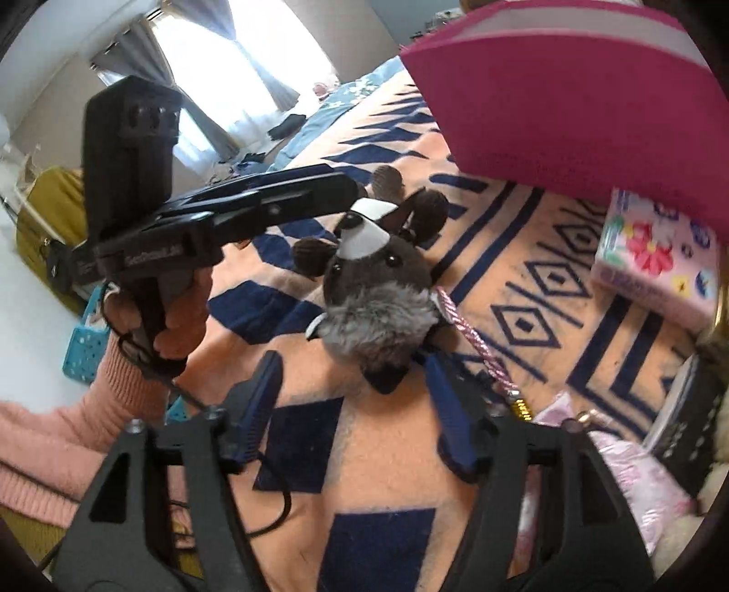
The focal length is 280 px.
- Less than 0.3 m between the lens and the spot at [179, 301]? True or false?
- true
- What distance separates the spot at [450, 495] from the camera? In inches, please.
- It's roughly 3.4 in from the lens.
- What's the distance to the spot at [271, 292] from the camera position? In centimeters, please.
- It's roughly 23.5 cm from the lens.
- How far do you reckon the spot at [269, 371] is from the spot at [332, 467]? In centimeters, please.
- The distance is about 6.7 cm.
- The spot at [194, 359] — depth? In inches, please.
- The spot at [194, 359] sits about 9.4 in away.
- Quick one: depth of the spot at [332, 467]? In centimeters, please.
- Approximately 12.1 cm.
